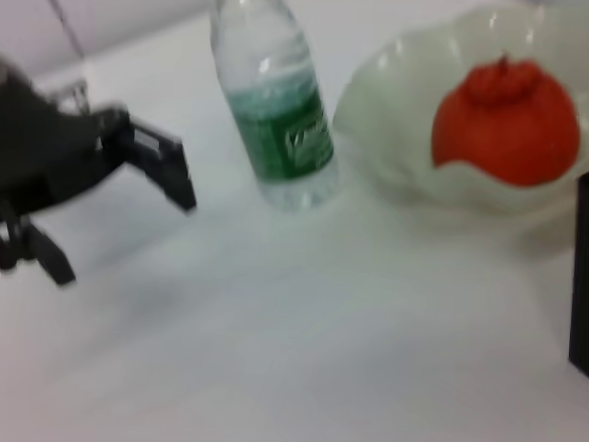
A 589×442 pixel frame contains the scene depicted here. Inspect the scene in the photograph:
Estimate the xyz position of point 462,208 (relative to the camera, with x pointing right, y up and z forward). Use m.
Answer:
(0.106, 0.008, 0.386)

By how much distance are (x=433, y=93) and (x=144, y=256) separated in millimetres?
242

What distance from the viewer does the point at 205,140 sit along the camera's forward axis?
1.749 feet

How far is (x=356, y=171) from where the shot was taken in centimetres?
44.5

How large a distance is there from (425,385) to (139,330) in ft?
0.577

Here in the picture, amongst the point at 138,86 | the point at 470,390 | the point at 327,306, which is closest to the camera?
the point at 470,390

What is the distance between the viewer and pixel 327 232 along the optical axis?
401mm

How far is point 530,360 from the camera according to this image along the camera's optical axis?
295 millimetres

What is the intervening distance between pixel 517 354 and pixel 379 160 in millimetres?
136

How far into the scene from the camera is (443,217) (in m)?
0.385

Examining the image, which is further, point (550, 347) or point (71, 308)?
point (71, 308)

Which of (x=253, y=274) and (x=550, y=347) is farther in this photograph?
(x=253, y=274)

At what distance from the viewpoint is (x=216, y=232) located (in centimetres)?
43.0

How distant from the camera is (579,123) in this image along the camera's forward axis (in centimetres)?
37.4

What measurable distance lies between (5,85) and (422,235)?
25.6 cm

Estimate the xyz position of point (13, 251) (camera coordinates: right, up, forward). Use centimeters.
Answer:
(-14.0, -1.5, 30.7)

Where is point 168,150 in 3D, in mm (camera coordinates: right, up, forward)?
(-66, 37, 322)

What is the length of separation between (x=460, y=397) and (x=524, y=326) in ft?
0.173

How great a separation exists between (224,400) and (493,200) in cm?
18.9

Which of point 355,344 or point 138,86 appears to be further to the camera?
point 138,86

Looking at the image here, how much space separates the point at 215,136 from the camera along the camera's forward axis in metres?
0.533

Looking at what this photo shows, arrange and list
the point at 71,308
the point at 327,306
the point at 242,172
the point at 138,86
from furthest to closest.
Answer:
the point at 138,86, the point at 242,172, the point at 71,308, the point at 327,306

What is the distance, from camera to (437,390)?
0.966ft
